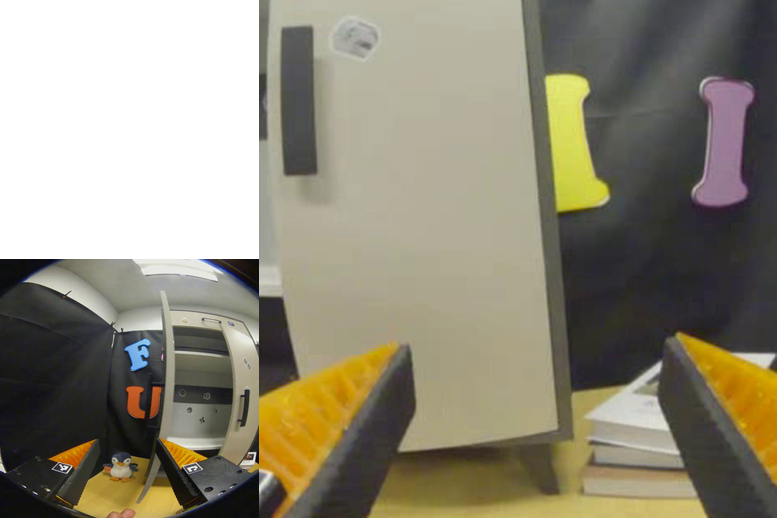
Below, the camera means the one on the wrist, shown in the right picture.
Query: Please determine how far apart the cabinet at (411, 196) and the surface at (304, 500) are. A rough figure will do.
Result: 16 in
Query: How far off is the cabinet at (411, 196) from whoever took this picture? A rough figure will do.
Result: 19 in
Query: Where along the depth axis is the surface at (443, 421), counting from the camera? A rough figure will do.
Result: 21 in
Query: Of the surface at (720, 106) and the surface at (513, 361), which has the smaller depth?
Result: The surface at (513, 361)
